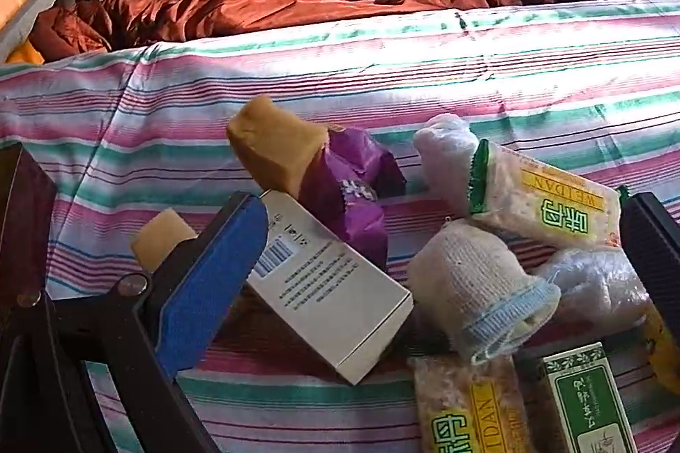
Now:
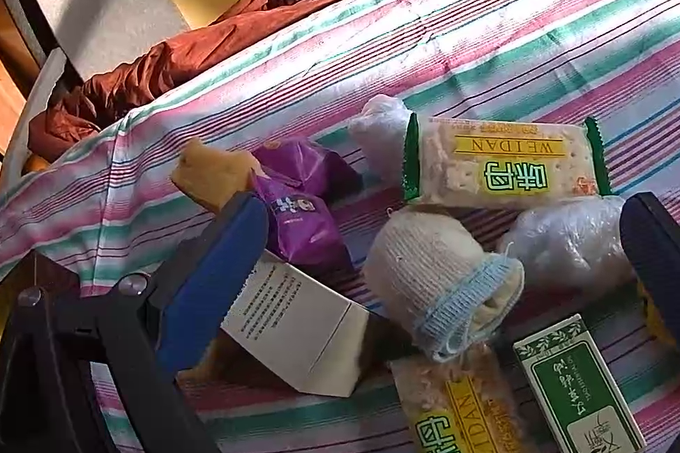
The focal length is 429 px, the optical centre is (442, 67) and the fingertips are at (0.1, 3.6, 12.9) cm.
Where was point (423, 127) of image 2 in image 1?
[494, 154]
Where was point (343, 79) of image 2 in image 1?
[399, 87]
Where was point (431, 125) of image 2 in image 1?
[501, 154]
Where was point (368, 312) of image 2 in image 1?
[412, 306]
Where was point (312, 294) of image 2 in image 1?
[368, 277]
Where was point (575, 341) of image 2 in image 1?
[595, 364]
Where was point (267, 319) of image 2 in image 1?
[312, 292]
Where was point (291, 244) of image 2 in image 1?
[352, 225]
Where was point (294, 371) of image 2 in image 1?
[335, 348]
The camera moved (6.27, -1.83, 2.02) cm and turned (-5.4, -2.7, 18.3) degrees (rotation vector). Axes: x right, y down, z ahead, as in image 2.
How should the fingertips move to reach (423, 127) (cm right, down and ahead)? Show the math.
In image 1: (494, 154)
Lens distortion: small
Corrected for the turn = (494, 154) rotated by (5.4, 2.7, -18.3) degrees = (532, 90)
Parallax in x = 532 - 423 = 109 px
Pixels from centre = 532 - 442 = 90 px
Depth = (focal length · move right - pixels from centre · move ahead) / parallax = (429 · 6.27 - 90 · 2.02) / 109 = (2689.83 - 181.8) / 109 = 2508.03 / 109 = 23.0 cm
Right of the camera = (x - centre x) · depth / focal length = (423 - 442) · 23.0 / 429 = -1.0 cm
Down from the camera = (y - centre y) · depth / focal length = (127 - 67) · 23.0 / 429 = 3.2 cm
From the fingertips = (right, down, depth) - fingertips = (-1.0, 3.2, 23.0) - (0.1, 3.6, 12.9) = (-1.1, -0.4, 10.1) cm
Between the fingers? no
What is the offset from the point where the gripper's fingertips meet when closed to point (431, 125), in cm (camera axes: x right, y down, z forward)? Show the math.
In image 1: (501, 154)
Lens distortion: small
Corrected for the turn = (501, 154) rotated by (5.4, 2.7, -18.3) degrees = (539, 88)
Parallax in x = 539 - 431 = 108 px
Pixels from centre = 539 - 442 = 97 px
Depth = (focal length · move right - pixels from centre · move ahead) / parallax = (429 · 6.27 - 97 · 2.02) / 108 = (2689.83 - 195.94) / 108 = 2493.89 / 108 = 23.1 cm
Right of the camera = (x - centre x) · depth / focal length = (431 - 442) · 23.1 / 429 = -0.6 cm
Down from the camera = (y - centre y) · depth / focal length = (125 - 67) · 23.1 / 429 = 3.1 cm
From the fingertips = (right, down, depth) - fingertips = (-0.6, 3.1, 23.1) - (0.1, 3.6, 12.9) = (-0.7, -0.5, 10.2) cm
Between the fingers? no
